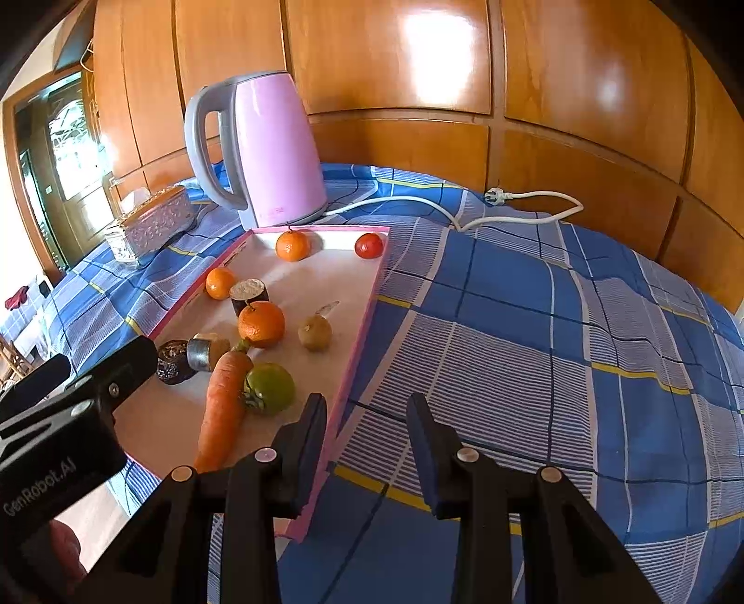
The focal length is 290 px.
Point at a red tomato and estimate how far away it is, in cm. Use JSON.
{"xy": [368, 246], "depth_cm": 30.0}
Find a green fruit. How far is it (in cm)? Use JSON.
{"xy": [269, 384], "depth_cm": 16.8}
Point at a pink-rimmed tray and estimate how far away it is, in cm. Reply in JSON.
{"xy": [158, 422], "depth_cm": 17.2}
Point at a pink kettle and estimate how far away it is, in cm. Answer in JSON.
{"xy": [272, 164], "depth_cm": 32.2}
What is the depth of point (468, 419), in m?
0.176
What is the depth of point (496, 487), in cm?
6.1
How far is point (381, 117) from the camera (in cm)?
41.6
